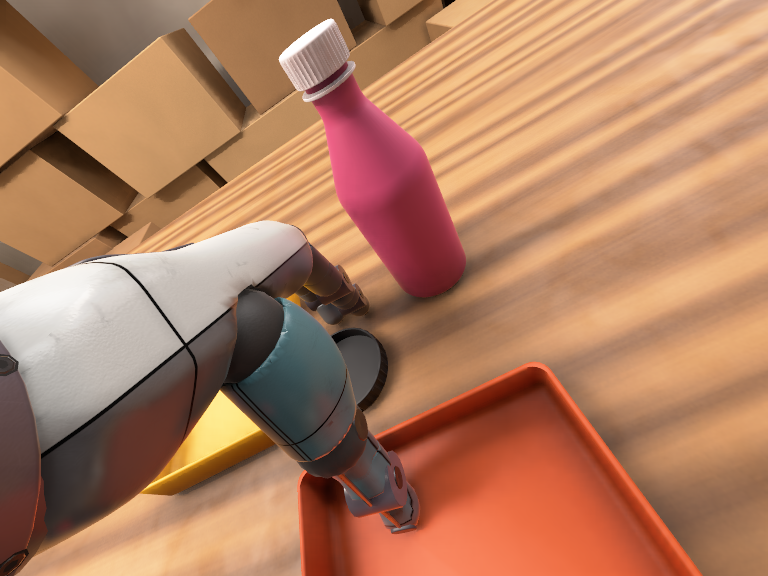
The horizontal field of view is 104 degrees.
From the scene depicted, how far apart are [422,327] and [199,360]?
17.2 cm

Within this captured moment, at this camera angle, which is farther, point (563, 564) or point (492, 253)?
point (492, 253)

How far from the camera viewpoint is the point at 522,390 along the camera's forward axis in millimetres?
166

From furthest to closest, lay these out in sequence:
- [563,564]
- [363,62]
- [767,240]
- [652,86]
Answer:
1. [363,62]
2. [652,86]
3. [767,240]
4. [563,564]

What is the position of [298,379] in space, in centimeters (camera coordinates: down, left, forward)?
(2.9, 2.7, 9.4)

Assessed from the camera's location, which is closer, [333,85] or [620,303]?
[333,85]

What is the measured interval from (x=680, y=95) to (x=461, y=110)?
21.2 cm

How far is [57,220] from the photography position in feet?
5.581

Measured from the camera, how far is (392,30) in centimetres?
151.7

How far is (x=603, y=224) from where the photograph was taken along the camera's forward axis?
20.7 cm

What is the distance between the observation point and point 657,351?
15.4 cm

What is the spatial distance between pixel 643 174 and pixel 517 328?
0.487 feet

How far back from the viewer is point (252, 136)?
1658 millimetres

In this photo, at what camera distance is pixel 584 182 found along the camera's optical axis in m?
0.234

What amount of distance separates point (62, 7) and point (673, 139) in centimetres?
282.1

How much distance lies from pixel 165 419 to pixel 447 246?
17.8 centimetres

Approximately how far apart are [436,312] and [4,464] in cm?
20.8

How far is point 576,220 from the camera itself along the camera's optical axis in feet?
0.717

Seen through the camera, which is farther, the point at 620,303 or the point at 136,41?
the point at 136,41

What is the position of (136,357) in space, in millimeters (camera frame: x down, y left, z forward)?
(14, 50, 61)

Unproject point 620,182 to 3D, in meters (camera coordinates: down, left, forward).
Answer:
(-0.077, -0.173, 0.220)

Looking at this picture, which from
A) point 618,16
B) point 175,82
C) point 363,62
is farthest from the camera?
point 363,62

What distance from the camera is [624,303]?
17.4cm
